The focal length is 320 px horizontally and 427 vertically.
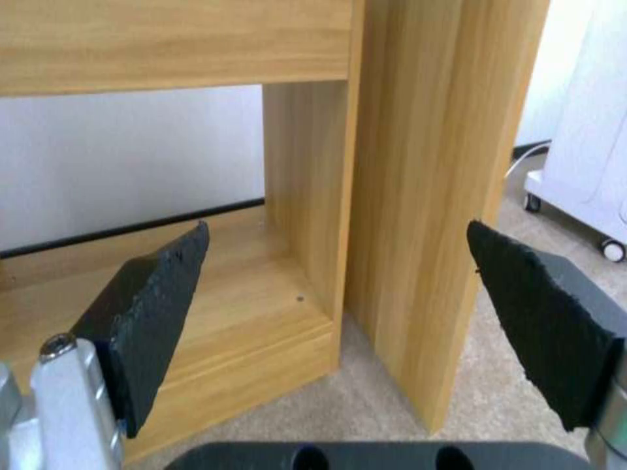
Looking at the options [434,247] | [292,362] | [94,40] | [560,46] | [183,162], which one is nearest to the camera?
[94,40]

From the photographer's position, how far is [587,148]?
924 mm

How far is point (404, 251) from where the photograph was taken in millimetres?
506

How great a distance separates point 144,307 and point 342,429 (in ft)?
1.654

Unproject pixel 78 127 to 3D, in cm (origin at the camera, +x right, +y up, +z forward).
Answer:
(-56.0, 19.4, 73.9)

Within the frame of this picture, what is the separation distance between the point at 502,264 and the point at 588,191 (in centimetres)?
112.5

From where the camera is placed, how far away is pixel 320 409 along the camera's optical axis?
1.792 ft

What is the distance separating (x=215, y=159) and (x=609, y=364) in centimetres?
93.9

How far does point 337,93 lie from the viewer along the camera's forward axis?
423mm

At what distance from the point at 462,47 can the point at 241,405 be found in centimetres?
50.1

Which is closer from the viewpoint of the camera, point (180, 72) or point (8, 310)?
point (180, 72)

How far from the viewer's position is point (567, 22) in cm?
129.5

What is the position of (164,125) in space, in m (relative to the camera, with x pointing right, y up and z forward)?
(-0.395, 0.219, 0.823)

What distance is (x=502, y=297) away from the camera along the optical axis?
10.3 cm

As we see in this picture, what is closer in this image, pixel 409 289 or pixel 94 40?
pixel 94 40

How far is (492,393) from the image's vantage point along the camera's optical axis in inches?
22.77

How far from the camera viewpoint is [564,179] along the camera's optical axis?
998 mm

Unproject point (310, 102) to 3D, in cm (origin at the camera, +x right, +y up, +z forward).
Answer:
(-0.7, 16.1, 50.6)

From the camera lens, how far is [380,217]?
55.5 centimetres

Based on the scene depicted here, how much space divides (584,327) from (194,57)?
34.0 cm

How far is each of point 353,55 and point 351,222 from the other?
0.999 feet

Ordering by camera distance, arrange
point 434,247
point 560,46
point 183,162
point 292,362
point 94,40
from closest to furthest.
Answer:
point 94,40
point 434,247
point 292,362
point 183,162
point 560,46

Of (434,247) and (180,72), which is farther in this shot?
(434,247)
